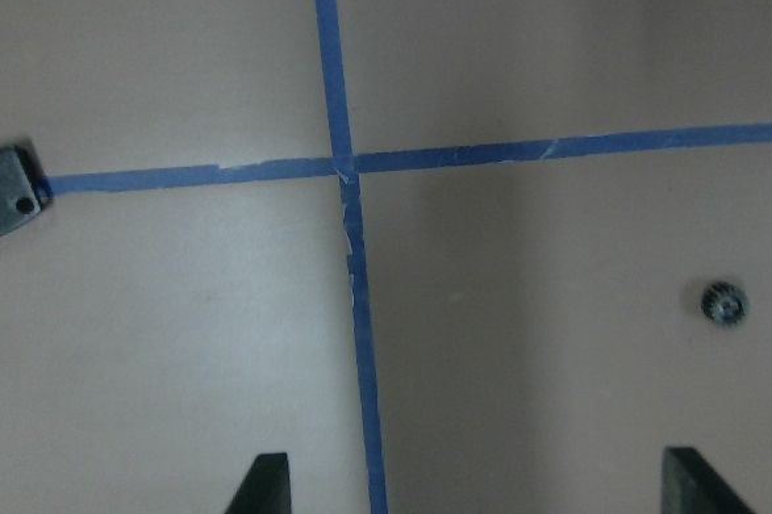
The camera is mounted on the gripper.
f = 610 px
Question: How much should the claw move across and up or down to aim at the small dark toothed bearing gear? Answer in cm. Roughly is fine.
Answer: right: 15 centimeters and up: 1 centimeter

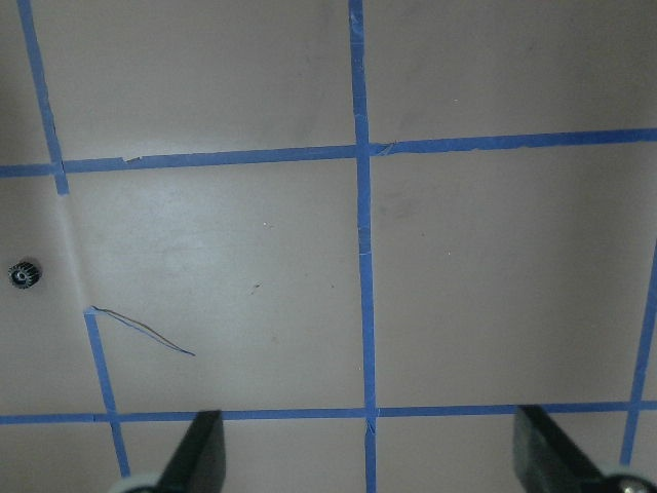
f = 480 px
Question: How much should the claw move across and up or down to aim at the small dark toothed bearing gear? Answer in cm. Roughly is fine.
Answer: left: 28 centimeters and up: 1 centimeter

